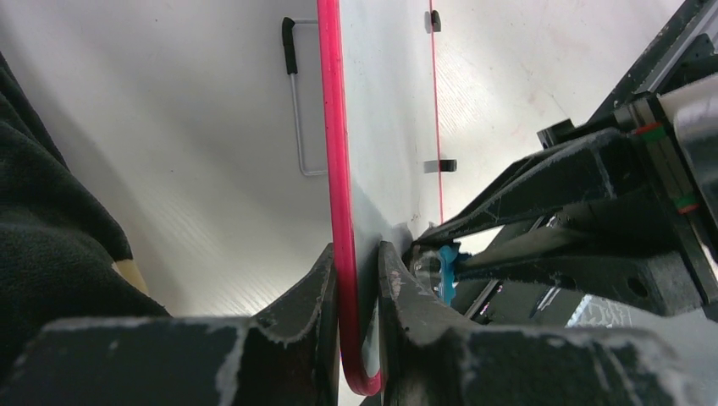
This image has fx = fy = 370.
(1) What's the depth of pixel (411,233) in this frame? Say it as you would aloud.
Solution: Nine inches
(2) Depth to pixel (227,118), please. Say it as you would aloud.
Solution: Thirteen inches
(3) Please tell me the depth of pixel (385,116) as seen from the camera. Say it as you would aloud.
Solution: Seven inches
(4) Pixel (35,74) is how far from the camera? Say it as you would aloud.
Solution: Eleven inches
